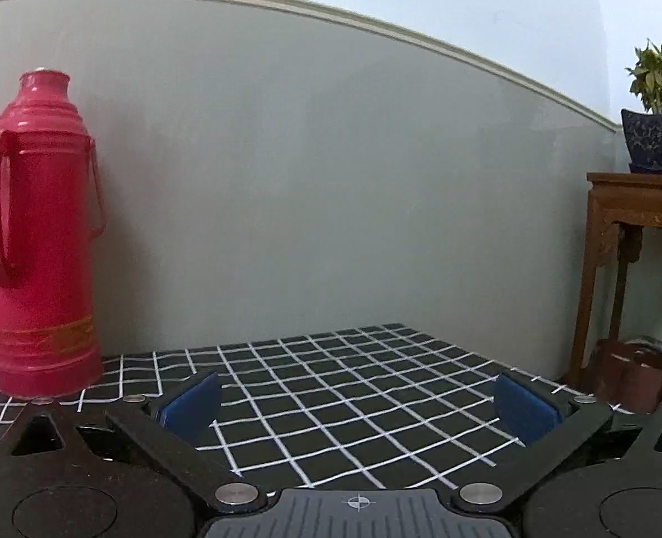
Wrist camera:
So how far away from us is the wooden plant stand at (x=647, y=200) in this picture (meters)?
0.720 m
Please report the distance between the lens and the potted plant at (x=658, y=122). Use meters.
0.698 m
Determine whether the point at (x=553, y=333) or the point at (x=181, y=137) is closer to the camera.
the point at (x=181, y=137)
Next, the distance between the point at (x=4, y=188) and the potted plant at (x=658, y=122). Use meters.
1.166 m
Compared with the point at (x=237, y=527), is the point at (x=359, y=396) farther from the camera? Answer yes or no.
yes
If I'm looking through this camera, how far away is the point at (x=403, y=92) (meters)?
0.697 m
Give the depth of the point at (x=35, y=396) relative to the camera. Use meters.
0.351 m
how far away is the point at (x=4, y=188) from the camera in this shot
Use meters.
0.307 m
